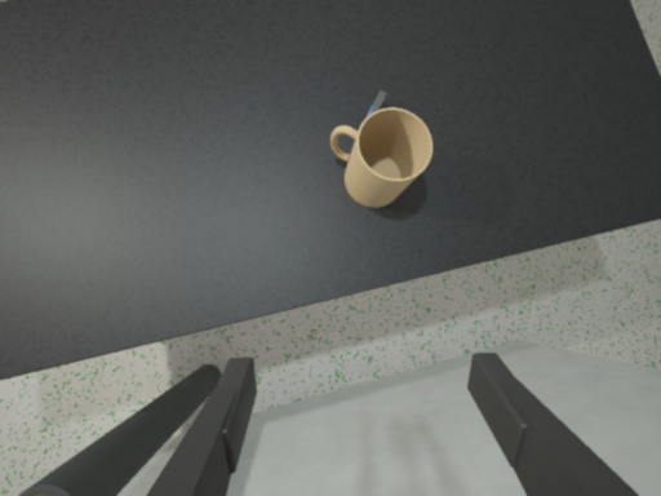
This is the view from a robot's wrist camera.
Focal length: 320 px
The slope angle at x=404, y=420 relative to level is 90 degrees.
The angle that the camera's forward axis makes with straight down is 10 degrees.
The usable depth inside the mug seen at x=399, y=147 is 11.7 centimetres.
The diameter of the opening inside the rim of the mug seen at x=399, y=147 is 9.0 centimetres.
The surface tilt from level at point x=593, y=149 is 0 degrees.
